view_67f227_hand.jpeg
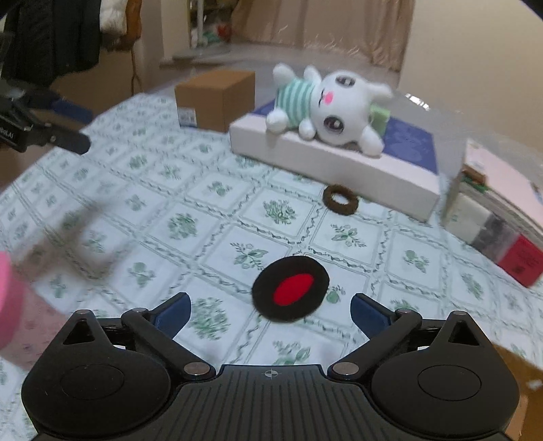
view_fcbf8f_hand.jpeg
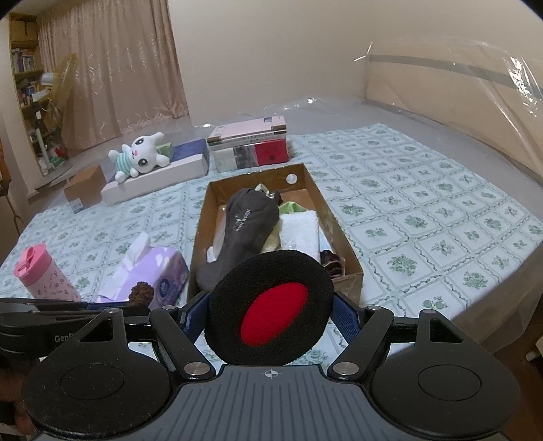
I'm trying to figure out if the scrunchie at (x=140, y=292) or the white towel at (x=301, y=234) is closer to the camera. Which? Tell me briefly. That's the scrunchie.
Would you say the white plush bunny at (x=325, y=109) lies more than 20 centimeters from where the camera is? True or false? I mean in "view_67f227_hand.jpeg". True
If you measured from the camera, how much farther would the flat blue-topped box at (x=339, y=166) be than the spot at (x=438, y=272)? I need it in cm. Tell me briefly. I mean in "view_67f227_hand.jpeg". Estimated 7.9 centimeters.
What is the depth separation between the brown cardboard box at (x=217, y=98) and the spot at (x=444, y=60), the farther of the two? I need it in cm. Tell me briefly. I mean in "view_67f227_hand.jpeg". My estimate is 24.7 centimeters.
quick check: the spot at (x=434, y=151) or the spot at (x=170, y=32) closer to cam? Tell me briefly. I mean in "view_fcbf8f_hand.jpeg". That would be the spot at (x=434, y=151).
